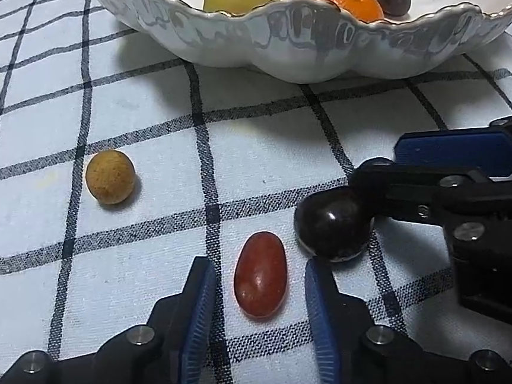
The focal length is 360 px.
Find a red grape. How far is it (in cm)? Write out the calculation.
Position in the image: (261, 283)
Endpoints: (260, 231), (260, 321)
Span in the image = 321 - 231 = 90 px
Actual span ≈ 3.1 cm
Distance from the camera = focal length × actual span / span in the image = 360 × 3.1 / 90 = 12.4 cm
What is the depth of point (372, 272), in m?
0.127
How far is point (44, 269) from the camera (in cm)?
12.8
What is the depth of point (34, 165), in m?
0.161
